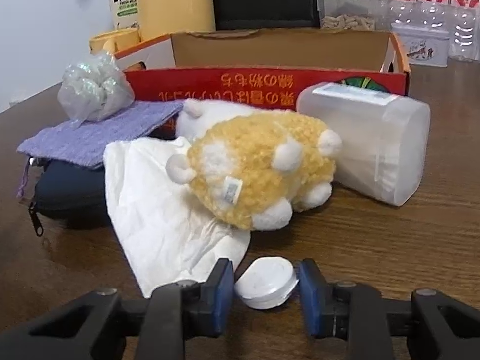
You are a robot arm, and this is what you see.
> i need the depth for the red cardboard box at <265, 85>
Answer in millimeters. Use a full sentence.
The distance from the camera to the red cardboard box at <265, 85> is 289 millimeters.
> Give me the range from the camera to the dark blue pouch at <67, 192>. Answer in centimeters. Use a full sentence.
The dark blue pouch at <67, 192> is at a depth of 20.8 centimeters.
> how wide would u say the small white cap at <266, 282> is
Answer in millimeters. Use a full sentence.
The width of the small white cap at <266, 282> is 27 millimeters.
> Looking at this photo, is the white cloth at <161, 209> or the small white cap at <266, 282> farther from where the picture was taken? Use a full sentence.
Between the small white cap at <266, 282> and the white cloth at <161, 209>, the one that lies farther from the camera is the white cloth.
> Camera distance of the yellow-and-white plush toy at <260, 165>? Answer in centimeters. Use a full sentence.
The camera is separated from the yellow-and-white plush toy at <260, 165> by 16.9 centimeters.
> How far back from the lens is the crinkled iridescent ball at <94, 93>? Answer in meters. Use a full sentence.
Along the camera's viewing axis, the crinkled iridescent ball at <94, 93> is 0.265 meters out.
